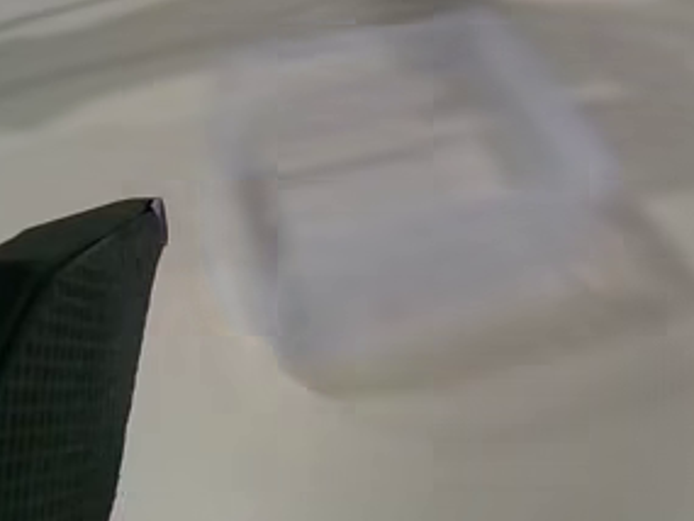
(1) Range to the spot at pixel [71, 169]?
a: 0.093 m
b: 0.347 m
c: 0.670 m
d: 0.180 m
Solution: b: 0.347 m
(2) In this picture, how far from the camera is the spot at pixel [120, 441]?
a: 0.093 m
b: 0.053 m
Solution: a: 0.093 m
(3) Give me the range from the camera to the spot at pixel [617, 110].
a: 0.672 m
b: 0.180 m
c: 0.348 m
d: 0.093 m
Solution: c: 0.348 m
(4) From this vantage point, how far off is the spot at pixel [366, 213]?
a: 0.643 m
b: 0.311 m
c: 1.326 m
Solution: b: 0.311 m
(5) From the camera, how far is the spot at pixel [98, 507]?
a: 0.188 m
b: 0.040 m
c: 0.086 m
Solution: c: 0.086 m
